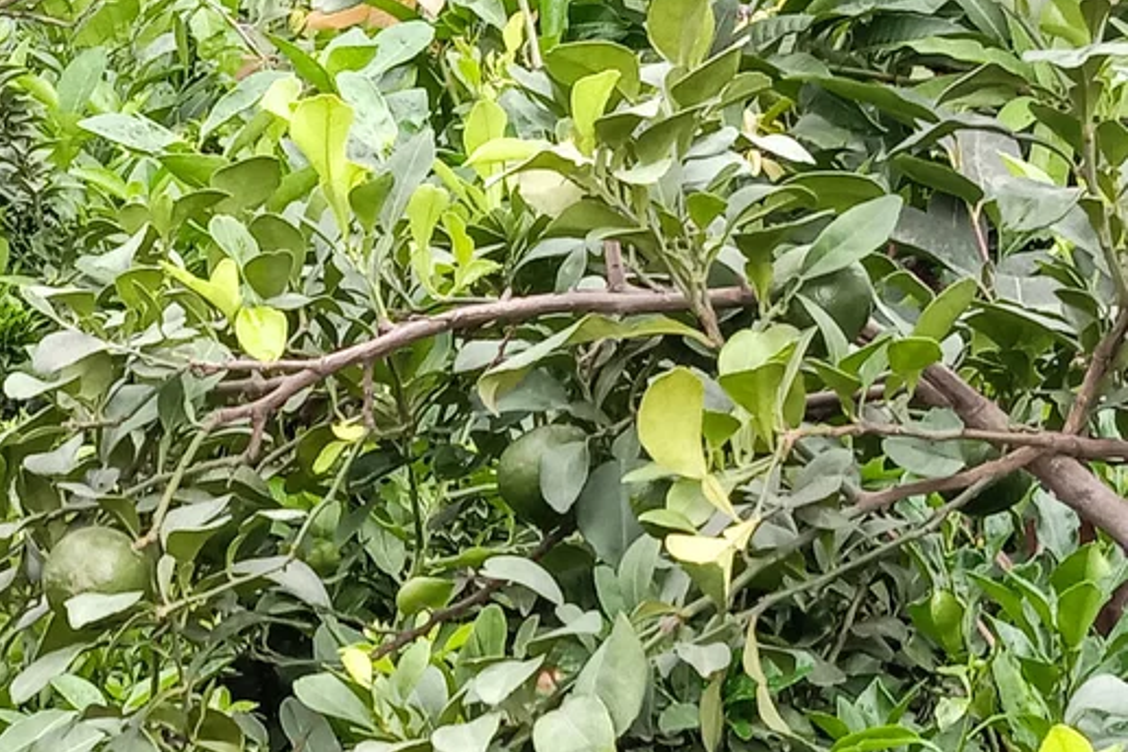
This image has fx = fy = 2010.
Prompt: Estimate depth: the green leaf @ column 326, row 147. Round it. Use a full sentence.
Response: From the viewpoint of this photo, the green leaf @ column 326, row 147 is 4 feet away.

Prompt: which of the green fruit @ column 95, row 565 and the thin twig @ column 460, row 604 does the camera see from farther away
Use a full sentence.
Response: In this photo, of the green fruit @ column 95, row 565 and the thin twig @ column 460, row 604, the more distant one is the thin twig.

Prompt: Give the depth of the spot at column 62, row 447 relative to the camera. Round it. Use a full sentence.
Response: The spot at column 62, row 447 is at a depth of 4 feet.

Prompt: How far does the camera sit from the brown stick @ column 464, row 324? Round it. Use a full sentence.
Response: From the look of it, the brown stick @ column 464, row 324 is 4 feet from the camera.

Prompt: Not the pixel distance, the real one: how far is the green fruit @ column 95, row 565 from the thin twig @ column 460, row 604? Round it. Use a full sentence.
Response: From the green fruit @ column 95, row 565 to the thin twig @ column 460, row 604 it is 1 foot.

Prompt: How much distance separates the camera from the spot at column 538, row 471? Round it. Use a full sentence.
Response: The camera is separated from the spot at column 538, row 471 by 4 feet.

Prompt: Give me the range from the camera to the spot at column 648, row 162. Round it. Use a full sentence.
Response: The camera is separated from the spot at column 648, row 162 by 4 feet.

